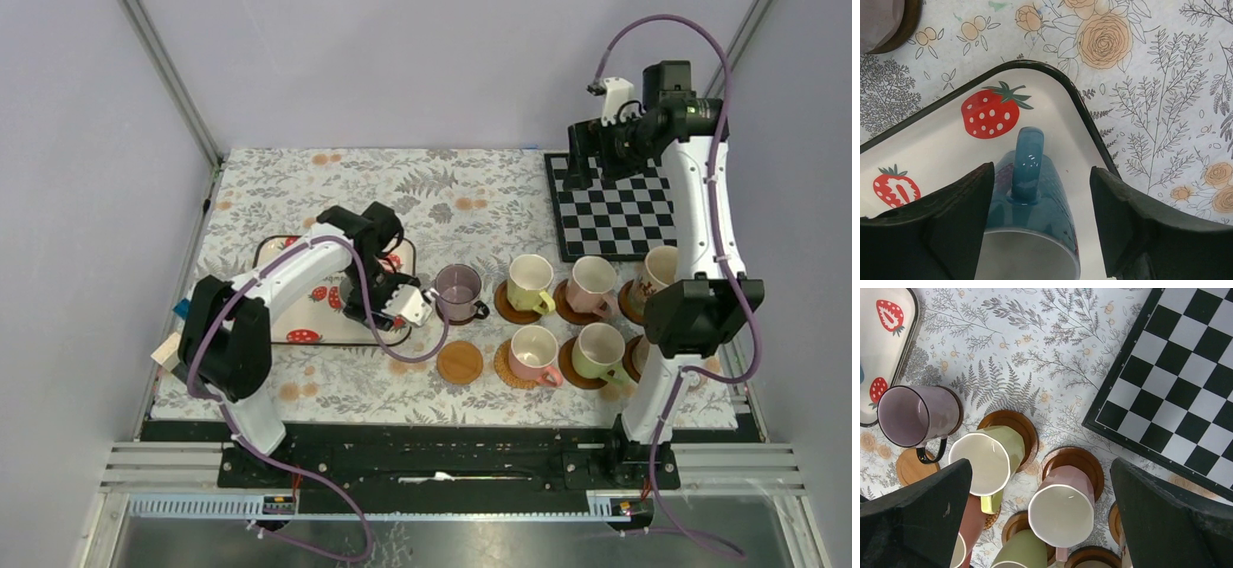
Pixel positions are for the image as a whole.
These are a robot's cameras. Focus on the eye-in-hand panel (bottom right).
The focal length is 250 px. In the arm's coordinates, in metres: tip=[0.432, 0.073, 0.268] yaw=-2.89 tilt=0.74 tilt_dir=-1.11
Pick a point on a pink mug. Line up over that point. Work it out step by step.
Pink mug: at (1064, 500)
Where the gripper would land: (1074, 417)
Gap right in the image ≈ -0.004 m
Gap up in the image ≈ -0.095 m
Image right, in the arm's axes = (cos(yaw), sin(yaw)) = (cos(-2.89), sin(-2.89)) = (-0.969, -0.249)
Image up, in the arm's axes = (-sin(yaw), cos(yaw)) = (0.249, -0.969)
Move = gap right × image right + gap up × image up = -0.004 × (-0.969, -0.249) + (-0.095) × (0.249, -0.969) = (-0.020, 0.093) m
Goal = tip + move = (0.432, 0.073) + (-0.020, 0.093) = (0.412, 0.166) m
Length of the move = √((-0.020)² + 0.093²) = 0.095 m
Already lined up (within 0.02 m)? 0.095 ≥ 0.02, so no
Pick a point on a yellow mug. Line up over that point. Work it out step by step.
Yellow mug: at (988, 457)
Where the gripper would land: (1074, 417)
Gap right in the image ≈ -0.125 m
Gap up in the image ≈ -0.058 m
Image right, in the arm's axes = (cos(yaw), sin(yaw)) = (cos(-2.89), sin(-2.89)) = (-0.969, -0.249)
Image up, in the arm's axes = (-sin(yaw), cos(yaw)) = (0.249, -0.969)
Move = gap right × image right + gap up × image up = -0.125 × (-0.969, -0.249) + (-0.058) × (0.249, -0.969) = (0.107, 0.087) m
Goal = tip + move = (0.432, 0.073) + (0.107, 0.087) = (0.539, 0.160) m
Length of the move = √(0.107² + 0.087²) = 0.138 m
Already lined up (within 0.02 m)? 0.138 ≥ 0.02, so no
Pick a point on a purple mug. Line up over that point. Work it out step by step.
Purple mug: at (912, 413)
Where the gripper would land: (1074, 417)
Gap right in the image ≈ -0.271 m
Gap up in the image ≈ 0.007 m
Image right, in the arm's axes = (cos(yaw), sin(yaw)) = (cos(-2.89), sin(-2.89)) = (-0.969, -0.249)
Image up, in the arm's axes = (-sin(yaw), cos(yaw)) = (0.249, -0.969)
Move = gap right × image right + gap up × image up = -0.271 × (-0.969, -0.249) + 0.007 × (0.249, -0.969) = (0.264, 0.061) m
Goal = tip + move = (0.432, 0.073) + (0.264, 0.061) = (0.696, 0.134) m
Length of the move = √(0.264² + 0.061²) = 0.271 m
Already lined up (within 0.02 m)? 0.271 ≥ 0.02, so no
